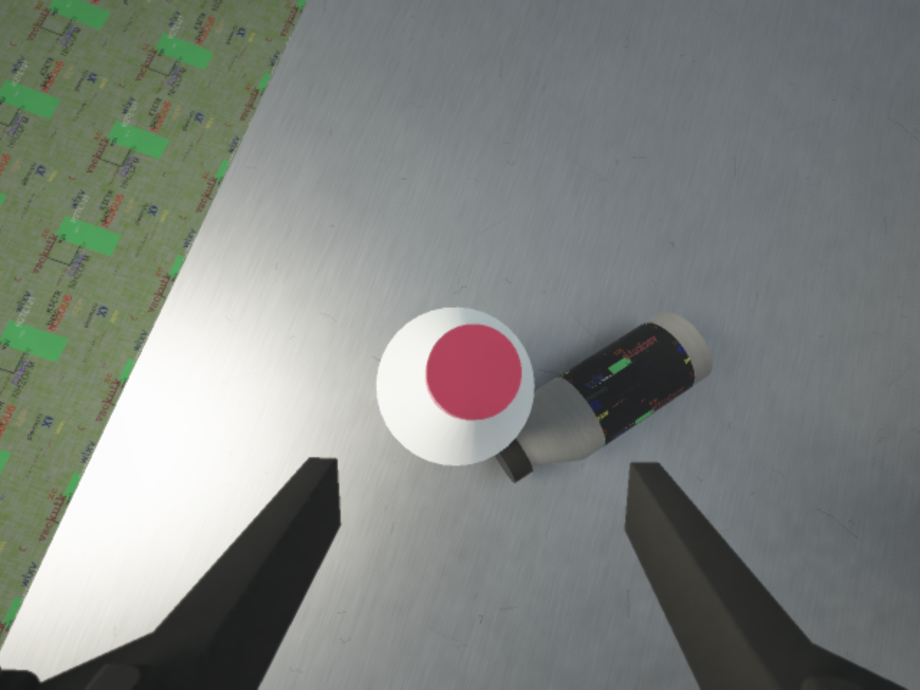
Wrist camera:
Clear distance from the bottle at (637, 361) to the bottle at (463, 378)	7 mm
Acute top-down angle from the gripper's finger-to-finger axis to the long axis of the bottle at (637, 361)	32°
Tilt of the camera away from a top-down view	11°
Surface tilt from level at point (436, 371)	0°
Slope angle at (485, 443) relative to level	61°
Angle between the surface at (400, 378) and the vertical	29°
